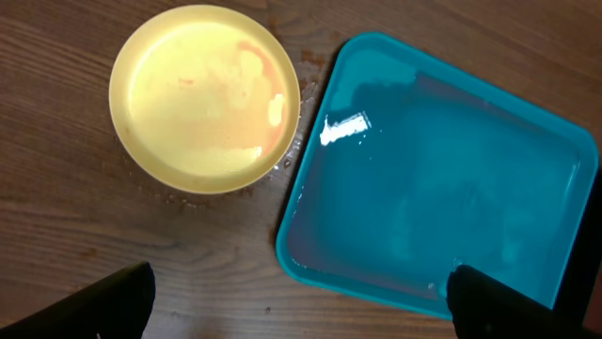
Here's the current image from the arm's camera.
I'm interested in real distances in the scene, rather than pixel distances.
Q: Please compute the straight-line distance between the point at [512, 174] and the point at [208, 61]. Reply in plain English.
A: Somewhere around 16.5 inches.
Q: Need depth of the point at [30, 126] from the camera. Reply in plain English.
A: 11.7 inches from the camera.
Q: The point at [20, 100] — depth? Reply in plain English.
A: Looks like 11.6 inches.
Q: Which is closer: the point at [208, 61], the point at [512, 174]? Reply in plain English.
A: That would be the point at [208, 61].
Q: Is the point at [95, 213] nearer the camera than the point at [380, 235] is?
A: yes
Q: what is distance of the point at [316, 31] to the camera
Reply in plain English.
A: 13.8 inches.
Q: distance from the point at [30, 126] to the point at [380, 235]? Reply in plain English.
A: Looks like 15.6 inches.
